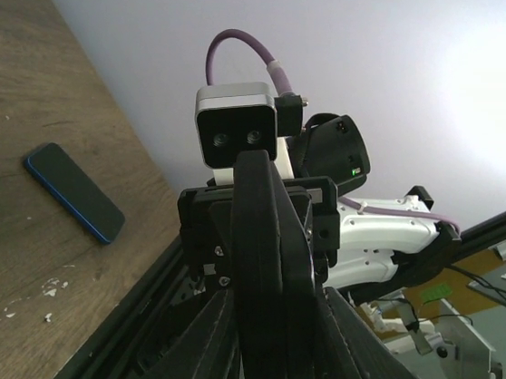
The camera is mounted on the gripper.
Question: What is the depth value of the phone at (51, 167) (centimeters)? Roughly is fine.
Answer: 44 centimeters

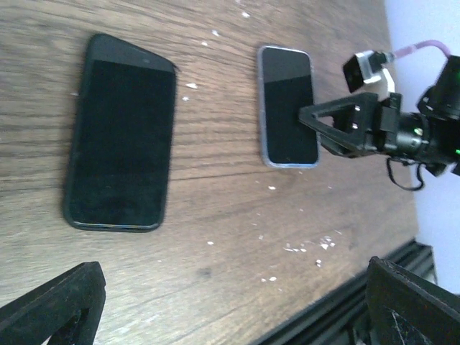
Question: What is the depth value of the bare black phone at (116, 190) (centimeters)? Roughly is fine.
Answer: 21 centimeters

